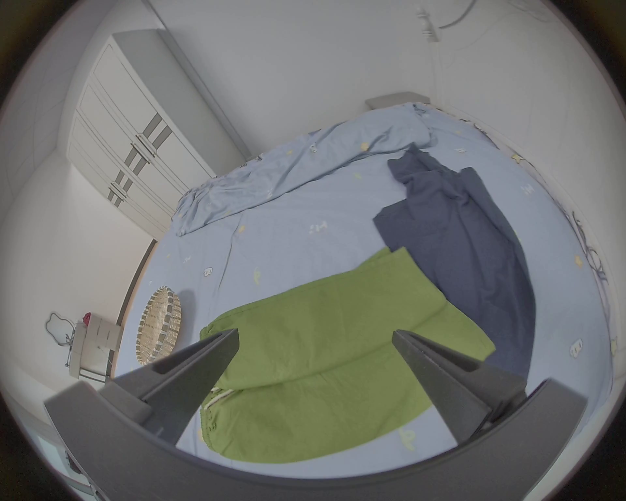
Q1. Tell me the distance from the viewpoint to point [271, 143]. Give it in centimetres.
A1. The range from the camera to point [271, 143] is 137.2 cm.

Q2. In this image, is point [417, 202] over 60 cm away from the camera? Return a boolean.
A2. False

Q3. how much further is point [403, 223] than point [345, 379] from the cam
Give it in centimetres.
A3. The depth gap between point [345, 379] and the farther point [403, 223] is 11.5 cm.

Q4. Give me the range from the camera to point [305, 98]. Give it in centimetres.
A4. The camera sees point [305, 98] at a depth of 104.4 cm.

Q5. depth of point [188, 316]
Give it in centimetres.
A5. The range from the camera to point [188, 316] is 43.8 cm.

